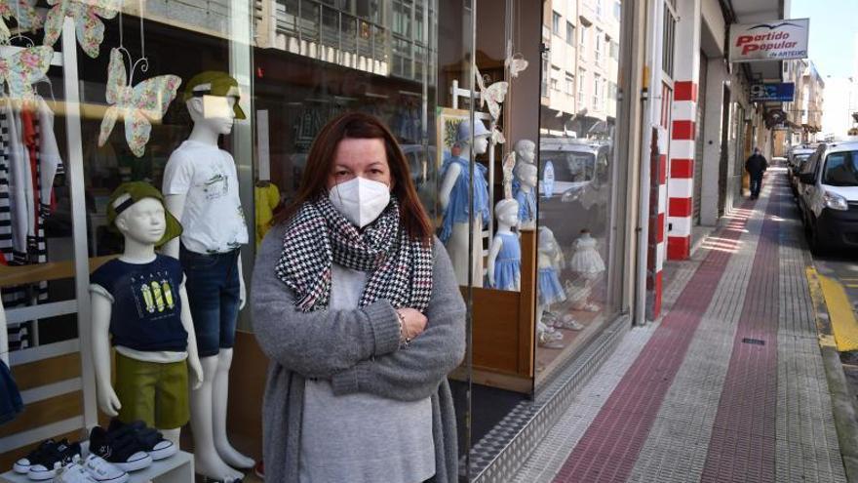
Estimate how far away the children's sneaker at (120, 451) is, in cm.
190.7
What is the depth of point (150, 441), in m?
1.997
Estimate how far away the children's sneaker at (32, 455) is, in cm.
182.5
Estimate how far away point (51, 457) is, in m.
1.829
